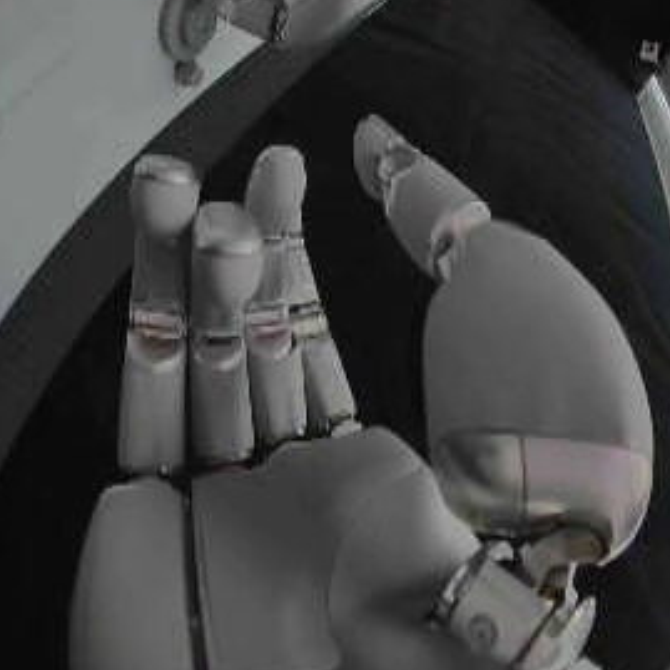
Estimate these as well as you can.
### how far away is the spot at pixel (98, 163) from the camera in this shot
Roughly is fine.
20 cm.

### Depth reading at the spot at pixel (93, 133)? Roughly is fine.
18 cm.

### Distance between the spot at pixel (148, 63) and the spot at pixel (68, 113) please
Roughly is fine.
7 cm.

